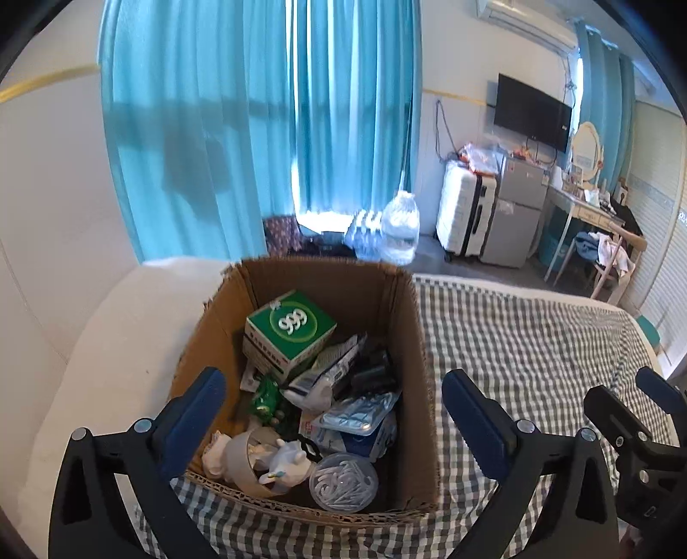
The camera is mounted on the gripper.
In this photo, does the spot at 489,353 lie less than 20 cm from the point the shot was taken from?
Nope.

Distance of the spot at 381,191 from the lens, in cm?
191.3 cm from the camera.

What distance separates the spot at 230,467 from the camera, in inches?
Estimated at 8.2 in.

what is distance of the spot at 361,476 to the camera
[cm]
That's 20.3 cm.

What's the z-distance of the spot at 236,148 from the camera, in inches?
39.4 in, roughly.

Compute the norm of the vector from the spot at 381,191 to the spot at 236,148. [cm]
That's roughly 122.6 cm.

